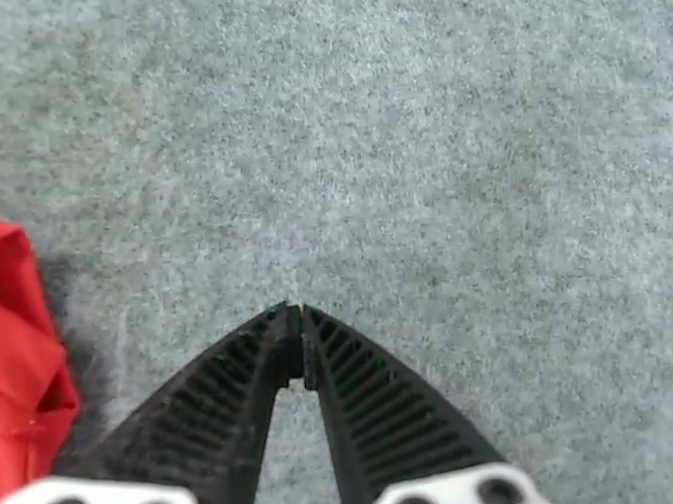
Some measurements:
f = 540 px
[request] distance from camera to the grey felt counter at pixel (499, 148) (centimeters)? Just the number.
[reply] 19.0
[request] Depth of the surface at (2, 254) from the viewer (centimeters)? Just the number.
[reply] 13.3
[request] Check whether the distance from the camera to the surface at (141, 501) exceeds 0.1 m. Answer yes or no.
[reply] No
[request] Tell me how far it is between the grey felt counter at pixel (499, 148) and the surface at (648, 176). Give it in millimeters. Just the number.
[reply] 60
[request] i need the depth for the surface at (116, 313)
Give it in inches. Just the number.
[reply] 6.2
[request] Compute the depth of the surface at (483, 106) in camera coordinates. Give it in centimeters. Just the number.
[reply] 19.1
